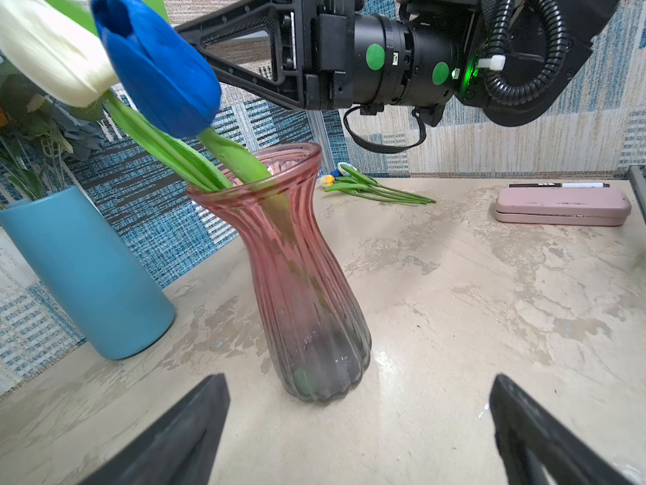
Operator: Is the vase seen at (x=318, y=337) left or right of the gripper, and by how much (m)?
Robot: For the vase seen at (x=318, y=337): 0.030 meters to the left.
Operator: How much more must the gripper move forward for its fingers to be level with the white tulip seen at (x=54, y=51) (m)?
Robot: Around 0.086 meters forward.
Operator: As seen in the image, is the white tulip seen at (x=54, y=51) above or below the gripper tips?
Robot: The white tulip seen at (x=54, y=51) appears above the gripper tips in the image.
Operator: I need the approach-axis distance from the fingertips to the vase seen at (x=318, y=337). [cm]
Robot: Approx. 11.3 centimeters.
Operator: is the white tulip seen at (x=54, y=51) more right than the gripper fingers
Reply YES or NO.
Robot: NO
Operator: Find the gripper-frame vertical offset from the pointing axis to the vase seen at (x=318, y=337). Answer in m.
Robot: The TCP, moving up or down in the end effector's frame to center on the vase seen at (x=318, y=337), needs to go 0.093 meters down.
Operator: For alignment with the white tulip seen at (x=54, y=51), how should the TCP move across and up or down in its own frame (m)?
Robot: The in-plane displacement from the gripper axis to the white tulip seen at (x=54, y=51) amounts to 0.136 meters to the left and 0.102 meters up.
